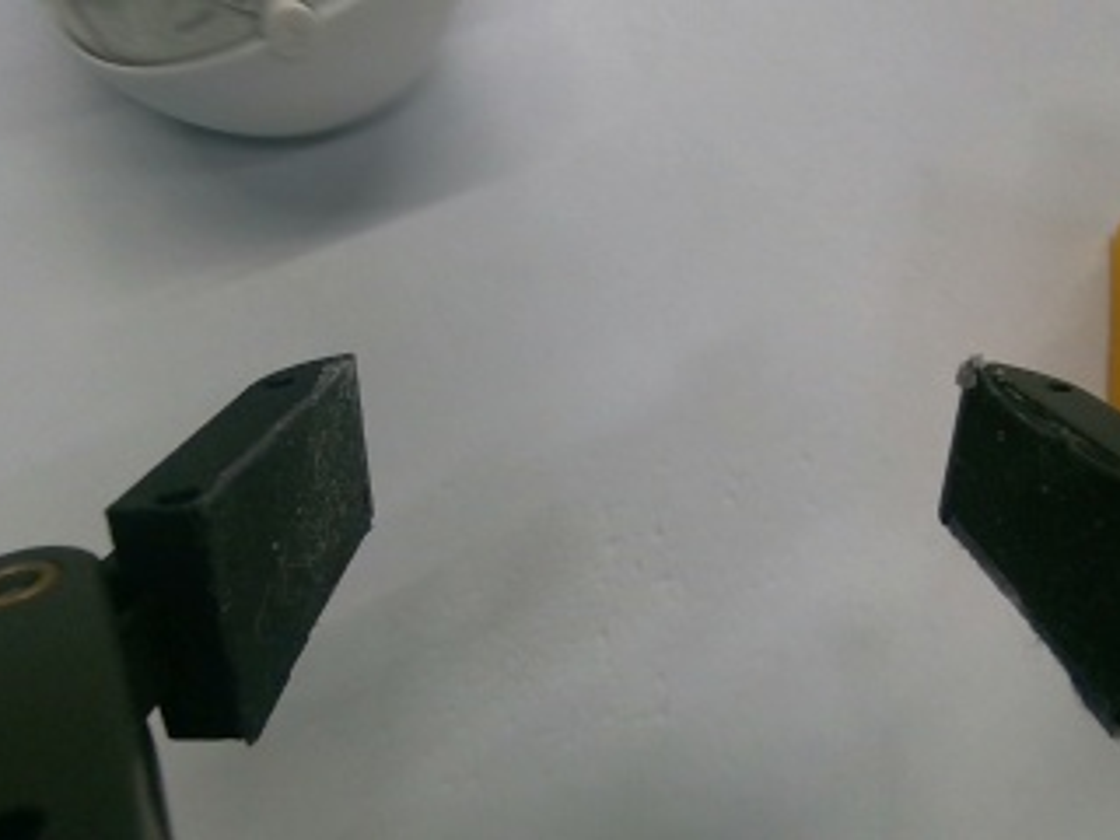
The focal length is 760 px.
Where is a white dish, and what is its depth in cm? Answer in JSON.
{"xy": [260, 68], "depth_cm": 14.0}
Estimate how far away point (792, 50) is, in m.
0.215
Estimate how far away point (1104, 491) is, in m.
0.076
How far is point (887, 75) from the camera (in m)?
0.216
